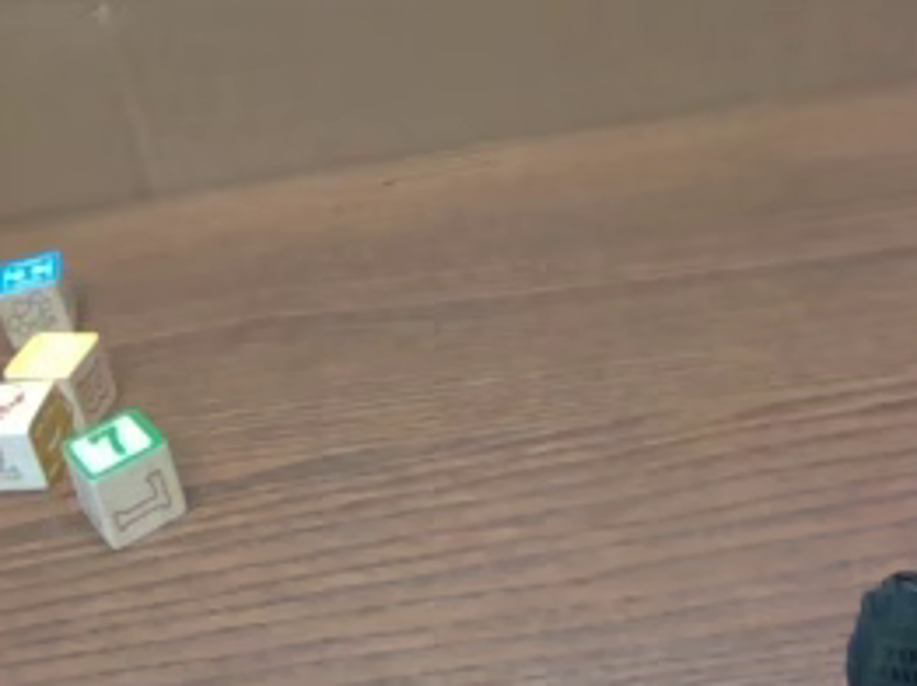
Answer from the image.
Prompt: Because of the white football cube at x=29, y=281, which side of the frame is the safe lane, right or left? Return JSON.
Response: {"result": "right"}

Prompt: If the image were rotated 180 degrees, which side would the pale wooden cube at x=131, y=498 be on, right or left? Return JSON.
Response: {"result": "right"}

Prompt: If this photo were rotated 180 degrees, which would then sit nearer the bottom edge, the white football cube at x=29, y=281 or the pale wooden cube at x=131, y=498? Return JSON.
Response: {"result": "the white football cube"}

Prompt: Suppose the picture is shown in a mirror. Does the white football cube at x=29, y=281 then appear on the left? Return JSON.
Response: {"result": "no"}

